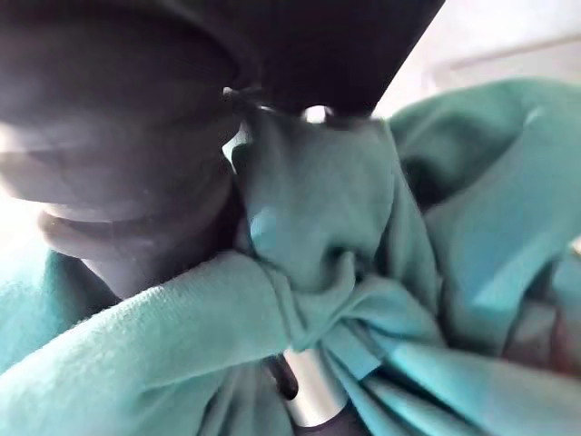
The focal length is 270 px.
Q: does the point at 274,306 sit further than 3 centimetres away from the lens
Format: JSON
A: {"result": true}
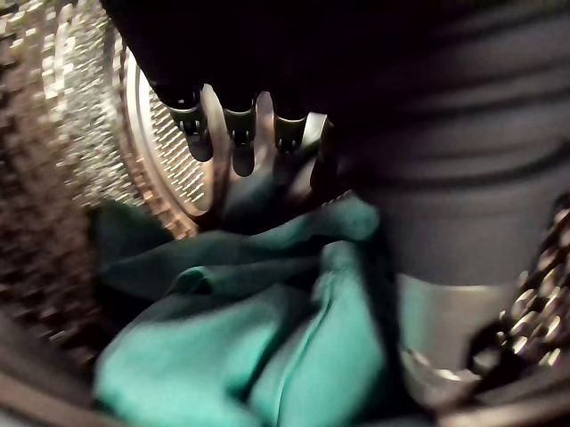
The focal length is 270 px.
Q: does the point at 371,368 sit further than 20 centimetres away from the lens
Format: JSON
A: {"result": false}
